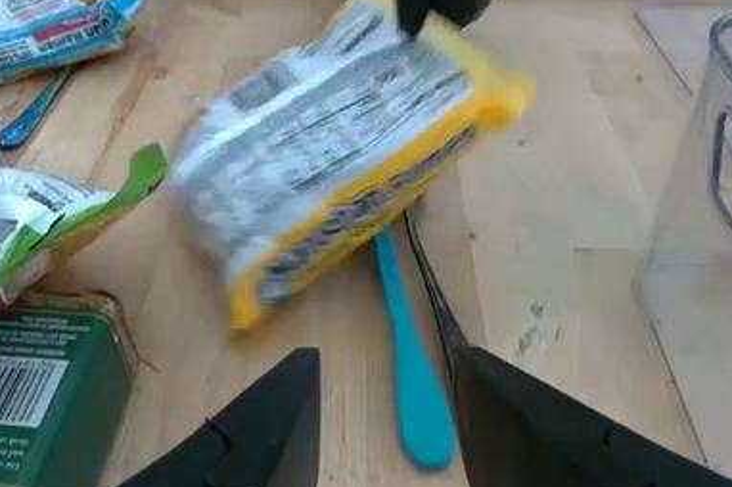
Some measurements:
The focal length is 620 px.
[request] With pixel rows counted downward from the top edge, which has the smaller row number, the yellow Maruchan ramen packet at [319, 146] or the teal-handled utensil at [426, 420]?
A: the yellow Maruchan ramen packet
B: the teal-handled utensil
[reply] A
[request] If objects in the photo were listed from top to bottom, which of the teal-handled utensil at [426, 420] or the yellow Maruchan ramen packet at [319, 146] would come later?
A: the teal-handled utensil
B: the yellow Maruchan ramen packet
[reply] A
